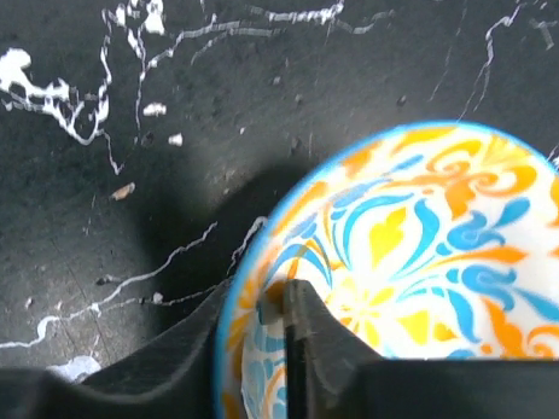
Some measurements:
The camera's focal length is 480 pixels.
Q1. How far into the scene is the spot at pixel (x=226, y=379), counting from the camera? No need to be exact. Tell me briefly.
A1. It's 10 cm away.

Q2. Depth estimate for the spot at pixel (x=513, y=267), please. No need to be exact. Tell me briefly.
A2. That's 15 cm.

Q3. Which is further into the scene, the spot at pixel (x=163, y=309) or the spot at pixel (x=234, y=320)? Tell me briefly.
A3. The spot at pixel (x=163, y=309) is further away.

